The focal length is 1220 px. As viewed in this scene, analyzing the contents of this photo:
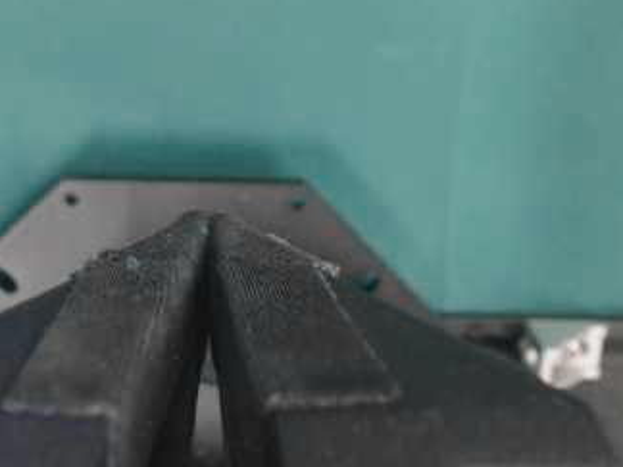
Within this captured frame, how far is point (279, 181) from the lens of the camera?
44.6 centimetres

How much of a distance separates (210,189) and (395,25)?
0.09m

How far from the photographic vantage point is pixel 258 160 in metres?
0.45

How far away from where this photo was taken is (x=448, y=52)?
0.44 m

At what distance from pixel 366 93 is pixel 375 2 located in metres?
0.03

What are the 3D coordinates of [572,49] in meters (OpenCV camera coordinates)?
(0.092, -0.066, 0.443)

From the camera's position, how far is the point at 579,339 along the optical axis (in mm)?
468

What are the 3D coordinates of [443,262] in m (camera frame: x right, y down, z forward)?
(0.049, 0.011, 0.469)

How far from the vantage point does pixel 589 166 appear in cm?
46.0

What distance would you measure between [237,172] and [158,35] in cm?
5.8

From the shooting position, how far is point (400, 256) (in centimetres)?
46.6

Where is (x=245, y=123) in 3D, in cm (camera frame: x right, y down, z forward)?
(-2.4, -4.0, 44.1)

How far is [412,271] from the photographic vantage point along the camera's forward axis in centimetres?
46.9

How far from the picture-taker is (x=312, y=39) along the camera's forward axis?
1.419ft

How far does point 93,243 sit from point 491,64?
0.512 feet

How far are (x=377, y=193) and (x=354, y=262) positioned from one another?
0.03m

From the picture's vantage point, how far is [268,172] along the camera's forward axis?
17.68 inches

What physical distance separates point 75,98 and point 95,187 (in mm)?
33
